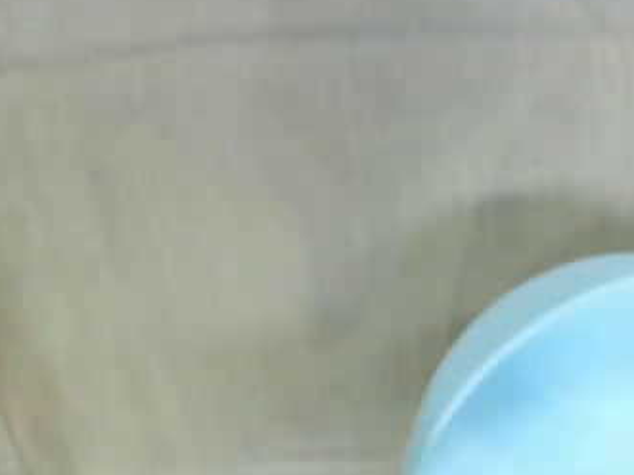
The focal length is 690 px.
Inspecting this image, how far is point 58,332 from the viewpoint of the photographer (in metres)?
0.17

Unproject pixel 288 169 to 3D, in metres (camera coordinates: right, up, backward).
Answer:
(-0.007, 0.017, -0.168)

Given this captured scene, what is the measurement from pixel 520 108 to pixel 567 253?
0.150 feet

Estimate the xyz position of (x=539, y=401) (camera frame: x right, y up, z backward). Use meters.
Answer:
(0.059, -0.043, -0.175)

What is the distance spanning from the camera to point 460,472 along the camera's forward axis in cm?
17.3

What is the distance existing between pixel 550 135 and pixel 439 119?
31 mm

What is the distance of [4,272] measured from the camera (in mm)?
164

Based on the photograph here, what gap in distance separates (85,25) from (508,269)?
4.96 inches

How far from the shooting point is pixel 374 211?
0.573 ft

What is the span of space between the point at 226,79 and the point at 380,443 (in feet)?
0.37

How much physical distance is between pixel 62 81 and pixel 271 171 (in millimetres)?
54

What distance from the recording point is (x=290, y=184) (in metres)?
0.17

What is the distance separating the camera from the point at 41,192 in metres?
0.16

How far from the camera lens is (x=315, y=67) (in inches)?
6.30

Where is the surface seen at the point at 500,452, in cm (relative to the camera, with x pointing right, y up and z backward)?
(4.9, -5.8, -17.6)

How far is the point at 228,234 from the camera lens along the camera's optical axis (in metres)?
0.17

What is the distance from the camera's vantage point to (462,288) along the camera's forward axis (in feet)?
0.61

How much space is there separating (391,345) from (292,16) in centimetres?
9.1
